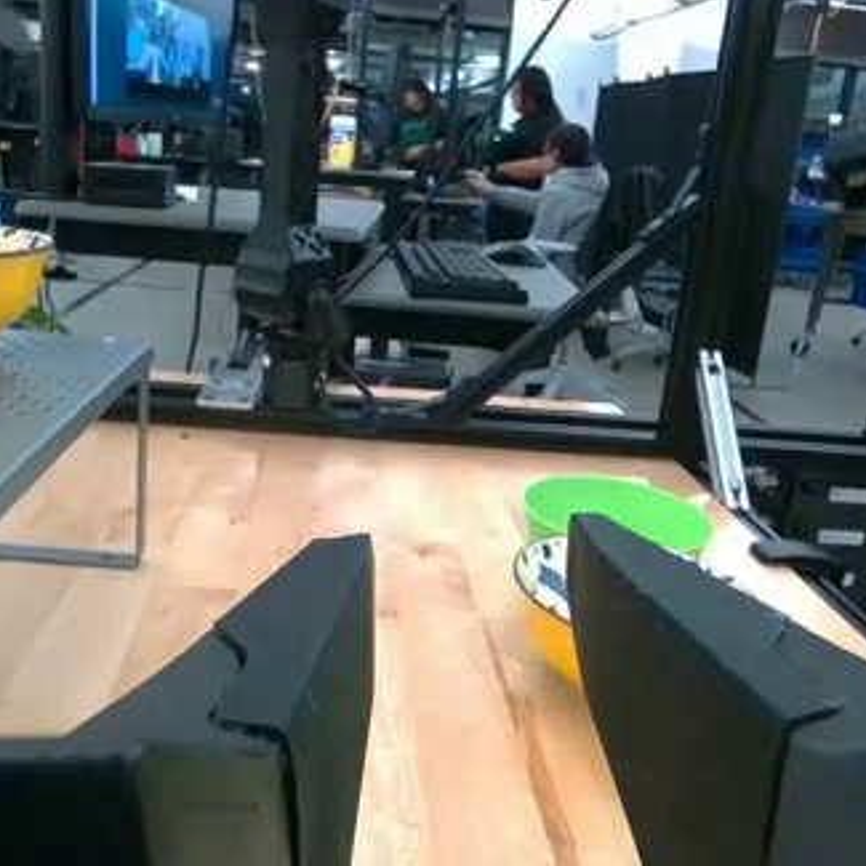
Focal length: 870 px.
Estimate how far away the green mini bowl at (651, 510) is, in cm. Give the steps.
Actual size ≈ 12.2 cm
Edge pixels: (525, 506), (711, 519)
Size in pixels = √((711 − 525)² + (519 − 506)²) = 186 px
Depth = focal length × actual size ÷ size in pixels = 870 × 12.2 ÷ 186 = 57.1 cm
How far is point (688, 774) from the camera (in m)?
0.073
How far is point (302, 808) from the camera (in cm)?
6.4
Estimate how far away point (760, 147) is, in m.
0.730
